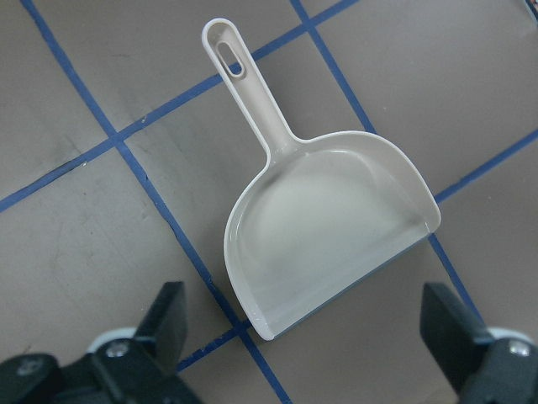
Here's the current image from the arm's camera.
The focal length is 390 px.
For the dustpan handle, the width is 1.4 in.
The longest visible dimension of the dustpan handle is 6.4 in.
